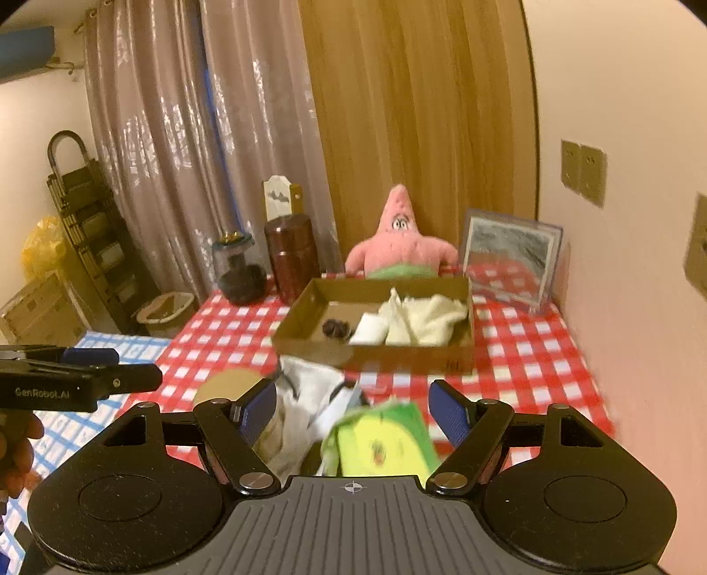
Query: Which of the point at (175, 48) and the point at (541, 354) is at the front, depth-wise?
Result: the point at (541, 354)
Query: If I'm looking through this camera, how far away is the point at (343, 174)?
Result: 730 mm
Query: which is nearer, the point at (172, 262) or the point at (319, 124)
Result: the point at (319, 124)
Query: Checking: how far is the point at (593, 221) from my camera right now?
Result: 418 mm
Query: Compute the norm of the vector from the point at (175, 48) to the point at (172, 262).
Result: 1411 mm
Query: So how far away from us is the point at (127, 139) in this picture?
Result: 1534 mm
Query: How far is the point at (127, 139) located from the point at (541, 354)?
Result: 2335 mm
